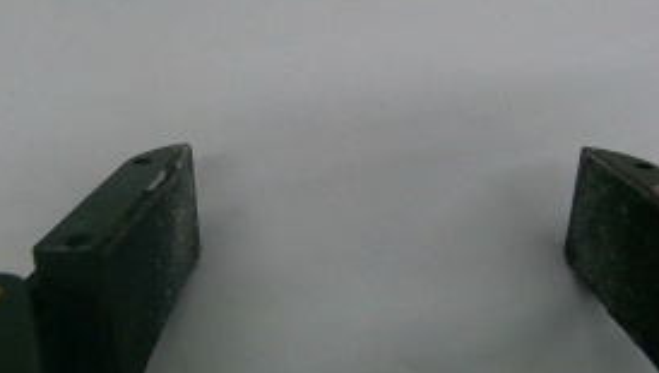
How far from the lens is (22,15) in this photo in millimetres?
138

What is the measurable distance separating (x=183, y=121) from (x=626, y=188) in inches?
3.69

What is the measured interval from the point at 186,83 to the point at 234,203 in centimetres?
3.5

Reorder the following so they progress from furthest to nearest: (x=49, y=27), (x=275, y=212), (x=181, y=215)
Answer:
(x=49, y=27)
(x=275, y=212)
(x=181, y=215)

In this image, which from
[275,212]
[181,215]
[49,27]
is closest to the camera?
[181,215]

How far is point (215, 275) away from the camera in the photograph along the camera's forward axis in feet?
0.364

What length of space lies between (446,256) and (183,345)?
5.6cm

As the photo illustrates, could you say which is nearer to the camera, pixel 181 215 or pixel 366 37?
pixel 181 215

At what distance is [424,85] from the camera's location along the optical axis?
0.127 m

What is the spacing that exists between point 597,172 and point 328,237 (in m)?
0.054

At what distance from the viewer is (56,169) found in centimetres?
12.1

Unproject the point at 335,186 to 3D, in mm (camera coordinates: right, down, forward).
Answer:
(1, 0, 118)

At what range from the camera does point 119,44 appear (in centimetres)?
13.4

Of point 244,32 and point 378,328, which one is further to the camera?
point 244,32

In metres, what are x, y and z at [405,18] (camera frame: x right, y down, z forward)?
(0.020, -0.045, 0.136)

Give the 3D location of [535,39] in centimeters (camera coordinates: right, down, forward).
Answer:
(5.3, -3.8, 13.2)

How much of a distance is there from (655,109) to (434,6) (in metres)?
0.060

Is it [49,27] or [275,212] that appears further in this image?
[49,27]

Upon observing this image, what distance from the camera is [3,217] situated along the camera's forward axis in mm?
117

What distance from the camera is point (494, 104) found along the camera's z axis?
0.409 feet

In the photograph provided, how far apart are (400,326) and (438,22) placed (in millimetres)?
78

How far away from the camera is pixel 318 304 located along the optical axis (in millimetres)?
108

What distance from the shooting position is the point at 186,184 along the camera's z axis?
9.1 cm
